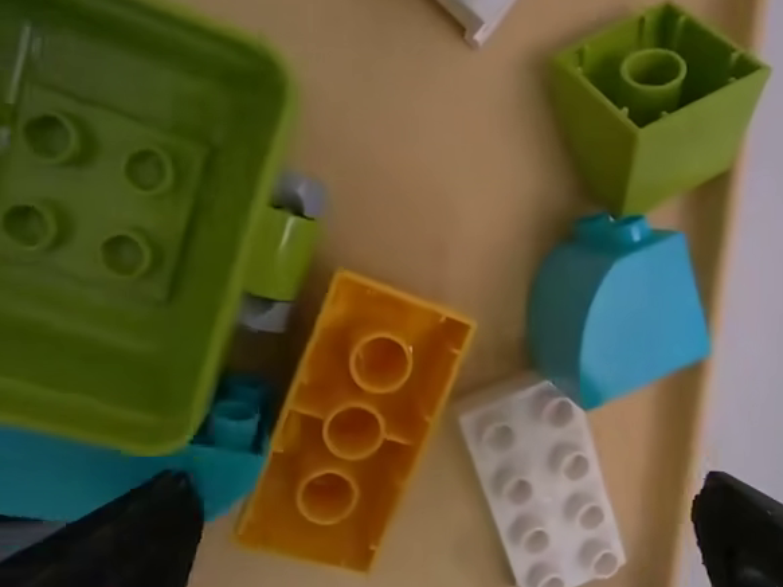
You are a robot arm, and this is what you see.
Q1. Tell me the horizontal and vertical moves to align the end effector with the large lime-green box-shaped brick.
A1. 4.4 centimeters right; 6.5 centimeters up

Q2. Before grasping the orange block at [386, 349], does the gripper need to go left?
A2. yes

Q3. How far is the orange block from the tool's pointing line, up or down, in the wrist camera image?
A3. 1.6 centimeters up

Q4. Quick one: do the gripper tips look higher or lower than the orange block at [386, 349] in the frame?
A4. lower

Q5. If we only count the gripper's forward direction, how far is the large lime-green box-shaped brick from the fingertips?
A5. around 4.9 centimeters

